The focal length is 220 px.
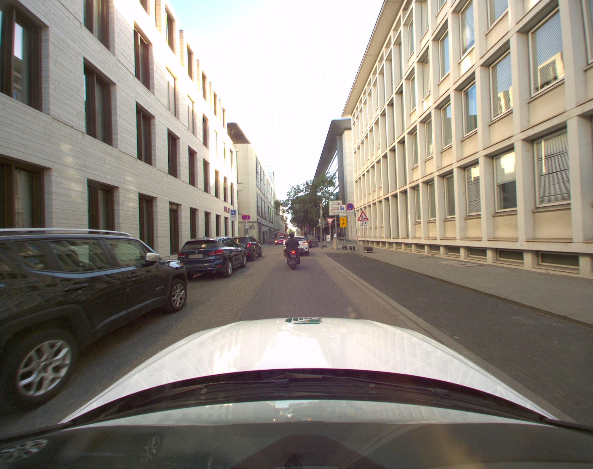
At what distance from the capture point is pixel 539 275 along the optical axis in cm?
584

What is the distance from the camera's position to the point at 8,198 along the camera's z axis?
18.6 ft

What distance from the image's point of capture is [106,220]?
8789mm

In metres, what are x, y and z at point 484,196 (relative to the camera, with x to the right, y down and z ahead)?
(6.62, -1.30, 7.97)

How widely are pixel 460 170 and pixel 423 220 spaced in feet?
10.6

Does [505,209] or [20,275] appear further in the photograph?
[505,209]

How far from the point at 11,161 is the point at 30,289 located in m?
6.36

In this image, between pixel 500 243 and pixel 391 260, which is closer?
pixel 500 243

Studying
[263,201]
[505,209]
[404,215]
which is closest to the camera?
[505,209]

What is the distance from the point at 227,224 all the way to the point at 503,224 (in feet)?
70.2

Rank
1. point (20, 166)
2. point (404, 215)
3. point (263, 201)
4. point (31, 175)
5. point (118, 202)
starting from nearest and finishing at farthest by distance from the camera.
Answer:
point (20, 166), point (31, 175), point (118, 202), point (404, 215), point (263, 201)

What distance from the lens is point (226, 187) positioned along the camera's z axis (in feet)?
76.4

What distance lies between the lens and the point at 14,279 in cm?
205

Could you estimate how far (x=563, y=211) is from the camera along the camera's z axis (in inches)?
231

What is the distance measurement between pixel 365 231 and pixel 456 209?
12845 mm

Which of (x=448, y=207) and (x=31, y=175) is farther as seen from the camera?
(x=448, y=207)

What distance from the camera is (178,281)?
4.73m

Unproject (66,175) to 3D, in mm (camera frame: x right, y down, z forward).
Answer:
(-7169, -1759, 6803)

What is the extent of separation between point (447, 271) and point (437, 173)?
5519 mm

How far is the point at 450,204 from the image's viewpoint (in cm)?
1045

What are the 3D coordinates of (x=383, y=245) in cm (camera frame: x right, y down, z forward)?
(680, 100, 1825)

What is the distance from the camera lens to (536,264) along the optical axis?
652cm

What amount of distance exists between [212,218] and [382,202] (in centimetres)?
1394
